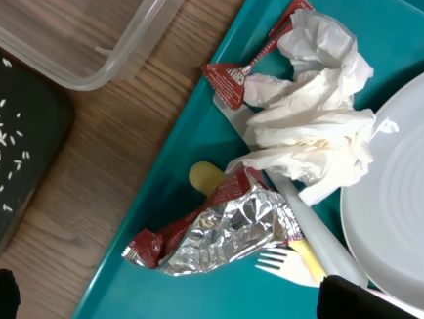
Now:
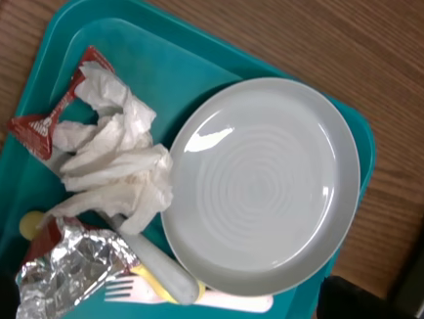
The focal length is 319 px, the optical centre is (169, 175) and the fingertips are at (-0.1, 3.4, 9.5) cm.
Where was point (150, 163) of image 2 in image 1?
[356, 127]
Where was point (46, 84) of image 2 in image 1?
[245, 33]
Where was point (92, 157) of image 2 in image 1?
[284, 113]
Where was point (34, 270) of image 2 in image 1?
[206, 216]
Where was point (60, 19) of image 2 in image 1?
out of view
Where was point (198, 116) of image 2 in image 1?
[416, 85]
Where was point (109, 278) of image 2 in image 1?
[267, 245]
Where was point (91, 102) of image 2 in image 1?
[296, 53]
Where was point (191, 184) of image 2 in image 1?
[382, 163]
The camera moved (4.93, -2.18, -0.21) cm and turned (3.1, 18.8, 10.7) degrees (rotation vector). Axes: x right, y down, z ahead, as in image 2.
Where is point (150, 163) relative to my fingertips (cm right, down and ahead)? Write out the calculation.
Match in image 1: (356, 127)
Lens distortion: small
With the camera's turn undone = (356, 127) rotated by (-3.1, -18.8, -10.7) degrees = (225, 128)
Disparity in x = 225 - 150 = 75 px
Pixels from centre = 225 - 169 = 56 px
Depth = (focal length * move right - pixels from centre * move ahead) / disparity = (319 * 4.93 - 56 * (-0.21)) / 75 = (1572.67 - (-11.76)) / 75 = 1584.43 / 75 = 21.1 cm
Right of the camera = (x - centre x) * depth / focal length = (150 - 169) * 21.1 / 319 = -1.3 cm
Down from the camera = (y - centre y) * depth / focal length = (163 - 175) * 21.1 / 319 = -0.8 cm
Offset = (right, down, depth) - fingertips = (-1.3, -0.8, 21.1) - (-0.1, 3.4, 9.5) = (-1.2, -4.2, 11.6) cm
Would the fingertips close on that exact spot? no
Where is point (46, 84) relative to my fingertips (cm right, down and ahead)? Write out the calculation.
Match in image 1: (245, 33)
Lens distortion: small
With the camera's turn undone = (245, 33) rotated by (-3.1, -18.8, -10.7) degrees = (114, 53)
Disparity in x = 114 - 46 = 68 px
Pixels from centre = 114 - 169 = -55 px
Depth = (focal length * move right - pixels from centre * move ahead) / disparity = (319 * 4.93 - (-55) * (-0.21)) / 68 = (1572.67 - 11.55) / 68 = 1561.12 / 68 = 23.0 cm
Right of the camera = (x - centre x) * depth / focal length = (46 - 169) * 23.0 / 319 = -8.9 cm
Down from the camera = (y - centre y) * depth / focal length = (84 - 175) * 23.0 / 319 = -6.6 cm
Offset = (right, down, depth) - fingertips = (-8.9, -6.6, 23.0) - (-0.1, 3.4, 9.5) = (-8.8, -10.0, 13.5) cm
Would the fingertips close on that exact spot? no
